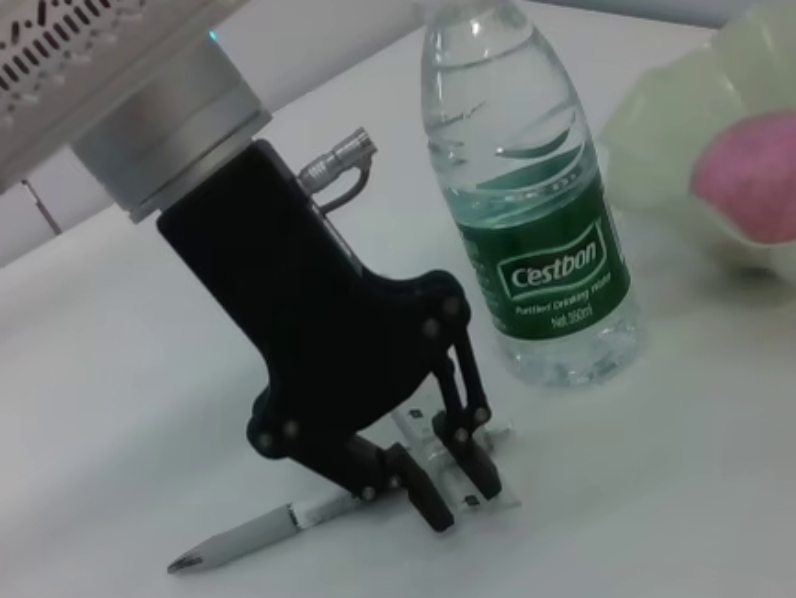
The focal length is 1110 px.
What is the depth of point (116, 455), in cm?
54.1
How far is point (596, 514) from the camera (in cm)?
40.1
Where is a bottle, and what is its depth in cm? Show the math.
Pixel: (513, 159)
Edges: (445, 197), (594, 148)
Apparent span = √((594 - 445)² + (197 - 148)²) = 157 px
Actual span ≈ 5.8 cm
Depth = focal length · actual span / apparent span = 1110 · 5.8 / 157 = 41.0 cm
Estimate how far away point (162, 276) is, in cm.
68.4
